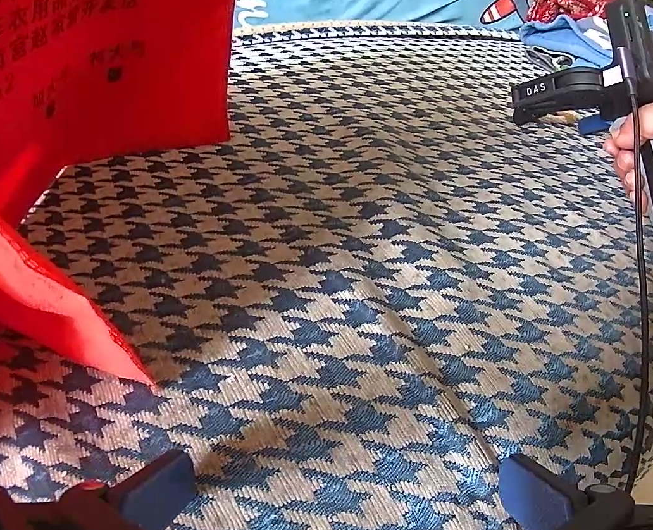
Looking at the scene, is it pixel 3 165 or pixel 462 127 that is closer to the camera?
pixel 3 165

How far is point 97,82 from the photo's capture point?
280mm

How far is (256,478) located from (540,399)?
12.3cm

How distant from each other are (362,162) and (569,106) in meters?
0.170

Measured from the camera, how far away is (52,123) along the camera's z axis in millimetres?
252

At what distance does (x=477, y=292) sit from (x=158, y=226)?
176mm

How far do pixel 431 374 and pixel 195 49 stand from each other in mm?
265

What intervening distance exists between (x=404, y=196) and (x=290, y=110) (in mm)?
147

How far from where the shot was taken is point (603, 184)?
33.8 cm

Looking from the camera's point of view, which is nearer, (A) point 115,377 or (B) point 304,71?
(A) point 115,377

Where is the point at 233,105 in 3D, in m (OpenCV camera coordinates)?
(-0.077, -0.135, 0.374)

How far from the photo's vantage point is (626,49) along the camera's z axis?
23.9cm

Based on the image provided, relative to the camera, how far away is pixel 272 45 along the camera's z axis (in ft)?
1.651

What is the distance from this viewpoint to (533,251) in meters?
0.257

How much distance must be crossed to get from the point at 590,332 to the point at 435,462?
4.62 inches

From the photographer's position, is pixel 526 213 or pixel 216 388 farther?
pixel 526 213

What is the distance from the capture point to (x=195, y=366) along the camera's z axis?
18.4 cm

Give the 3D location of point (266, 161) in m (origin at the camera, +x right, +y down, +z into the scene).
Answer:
(-0.041, -0.071, 0.313)

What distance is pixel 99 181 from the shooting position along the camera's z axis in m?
0.288

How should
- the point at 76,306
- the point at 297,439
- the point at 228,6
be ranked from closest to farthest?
the point at 76,306 < the point at 297,439 < the point at 228,6

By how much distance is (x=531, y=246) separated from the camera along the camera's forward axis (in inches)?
10.27

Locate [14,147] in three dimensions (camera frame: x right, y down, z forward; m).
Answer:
(-0.173, -0.074, 0.218)

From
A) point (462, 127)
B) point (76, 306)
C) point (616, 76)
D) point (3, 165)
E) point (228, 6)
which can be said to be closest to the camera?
point (76, 306)
